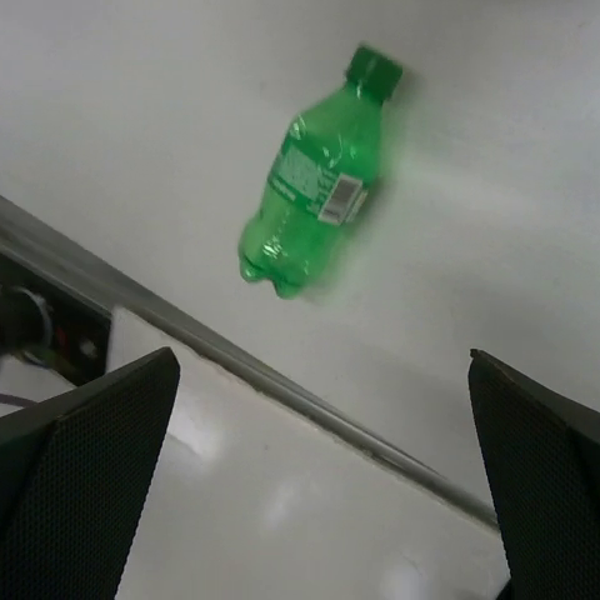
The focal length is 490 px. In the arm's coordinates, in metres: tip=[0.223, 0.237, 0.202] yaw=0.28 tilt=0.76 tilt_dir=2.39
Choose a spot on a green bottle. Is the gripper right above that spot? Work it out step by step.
Green bottle: at (324, 171)
Where the gripper would land: (464, 265)
Gap right in the image ≈ -0.071 m
Gap up in the image ≈ 0.058 m
Image right, in the arm's axes = (cos(yaw), sin(yaw)) = (cos(0.28), sin(0.28)) = (0.961, 0.276)
Image up, in the arm's axes = (-sin(yaw), cos(yaw)) = (-0.276, 0.961)
Move = gap right × image right + gap up × image up = -0.071 × (0.961, 0.276) + 0.058 × (-0.276, 0.961) = (-0.084, 0.036) m
Goal = tip + move = (0.223, 0.237) + (-0.084, 0.036) = (0.139, 0.273) m
Length of the move = √((-0.084)² + 0.036²) = 0.091 m
Lined up (within 0.02 m)? 0.091 ≥ 0.02, so no
